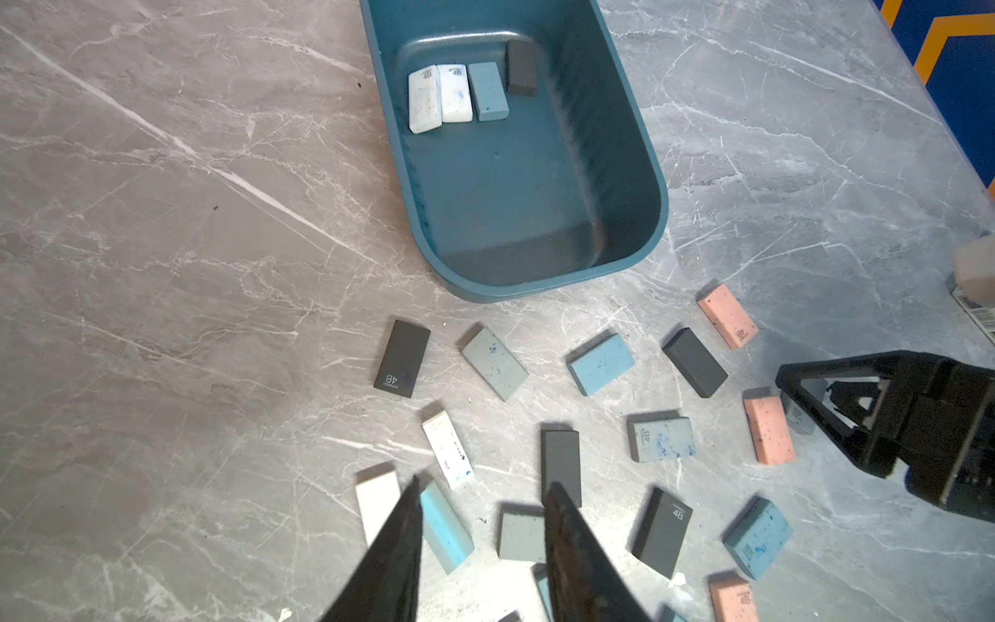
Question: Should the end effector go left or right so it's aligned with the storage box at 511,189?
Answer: Right.

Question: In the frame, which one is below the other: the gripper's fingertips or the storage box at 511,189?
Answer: The gripper's fingertips.

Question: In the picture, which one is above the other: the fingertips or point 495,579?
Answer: The fingertips.

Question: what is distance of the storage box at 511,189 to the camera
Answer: Around 10.9 in.

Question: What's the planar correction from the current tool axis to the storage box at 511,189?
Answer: Right 0.8 in / up 1.5 in.

